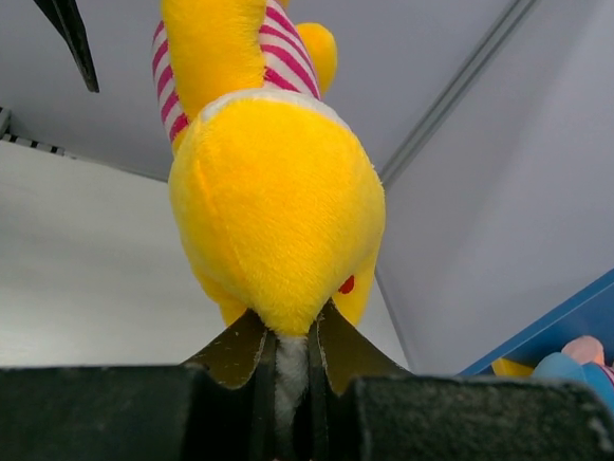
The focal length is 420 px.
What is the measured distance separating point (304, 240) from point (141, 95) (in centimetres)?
71.2

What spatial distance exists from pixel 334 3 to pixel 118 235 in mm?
497

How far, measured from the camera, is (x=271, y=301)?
0.319ft

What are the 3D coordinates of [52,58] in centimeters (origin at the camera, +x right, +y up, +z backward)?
(-39.7, 26.7, -64.0)

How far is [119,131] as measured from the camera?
748 mm

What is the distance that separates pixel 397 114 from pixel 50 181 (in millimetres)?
636

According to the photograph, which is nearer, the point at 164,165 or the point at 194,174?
the point at 194,174

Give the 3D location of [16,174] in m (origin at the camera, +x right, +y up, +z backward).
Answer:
(-0.431, 0.082, -0.607)

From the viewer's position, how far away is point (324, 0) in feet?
2.152

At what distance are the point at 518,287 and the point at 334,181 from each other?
2.038 feet

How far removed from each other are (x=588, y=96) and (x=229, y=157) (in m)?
0.679

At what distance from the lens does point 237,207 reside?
9.9 cm

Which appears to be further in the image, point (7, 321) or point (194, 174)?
point (7, 321)

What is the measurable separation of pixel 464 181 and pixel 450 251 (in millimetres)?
132

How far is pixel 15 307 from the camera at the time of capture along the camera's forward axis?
48.1 cm

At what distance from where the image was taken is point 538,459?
1.19 inches

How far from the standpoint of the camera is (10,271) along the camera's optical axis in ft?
1.663

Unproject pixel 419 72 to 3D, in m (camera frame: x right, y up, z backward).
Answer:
(0.211, 0.297, -0.779)

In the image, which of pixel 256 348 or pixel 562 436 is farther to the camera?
pixel 256 348

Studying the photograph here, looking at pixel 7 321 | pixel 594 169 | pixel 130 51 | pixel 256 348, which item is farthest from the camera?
pixel 130 51

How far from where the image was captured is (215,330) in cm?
59.6

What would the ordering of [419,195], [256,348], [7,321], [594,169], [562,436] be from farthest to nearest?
1. [419,195]
2. [594,169]
3. [7,321]
4. [256,348]
5. [562,436]

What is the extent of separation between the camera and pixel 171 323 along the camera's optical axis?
56.9 cm
